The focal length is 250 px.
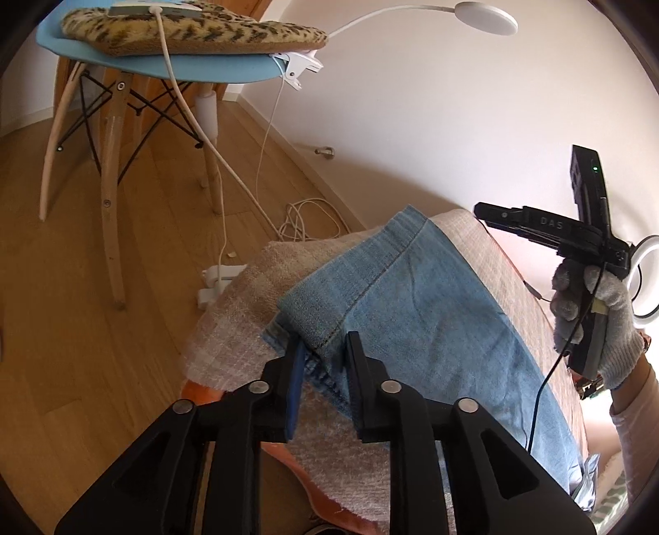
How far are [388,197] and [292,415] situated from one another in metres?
0.754

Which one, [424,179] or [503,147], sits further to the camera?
[424,179]

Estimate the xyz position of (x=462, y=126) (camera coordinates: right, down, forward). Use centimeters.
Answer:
(36.6, -39.6, 52.8)

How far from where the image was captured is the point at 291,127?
0.902m

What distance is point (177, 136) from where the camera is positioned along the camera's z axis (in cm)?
68.6

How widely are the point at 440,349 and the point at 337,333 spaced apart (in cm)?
8.1

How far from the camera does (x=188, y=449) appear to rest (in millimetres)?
50

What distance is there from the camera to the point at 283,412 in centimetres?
6.9

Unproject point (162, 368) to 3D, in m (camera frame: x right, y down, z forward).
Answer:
(-0.274, 0.159, 0.346)

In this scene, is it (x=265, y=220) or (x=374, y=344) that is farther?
(x=265, y=220)

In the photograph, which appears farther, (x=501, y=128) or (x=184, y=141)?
(x=184, y=141)

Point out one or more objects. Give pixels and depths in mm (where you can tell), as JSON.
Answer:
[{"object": "ring light", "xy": [647, 280]}, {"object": "plaid blanket", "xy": [235, 329], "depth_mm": 148}, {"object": "light-blue jeans", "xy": [416, 296], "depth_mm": 182}]

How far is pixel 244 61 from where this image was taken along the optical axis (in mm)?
227

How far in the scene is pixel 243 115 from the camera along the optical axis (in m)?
1.000

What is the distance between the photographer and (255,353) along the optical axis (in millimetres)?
150

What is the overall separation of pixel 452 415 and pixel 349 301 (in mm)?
91

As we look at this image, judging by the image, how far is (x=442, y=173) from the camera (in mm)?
612

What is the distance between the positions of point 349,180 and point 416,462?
847 millimetres
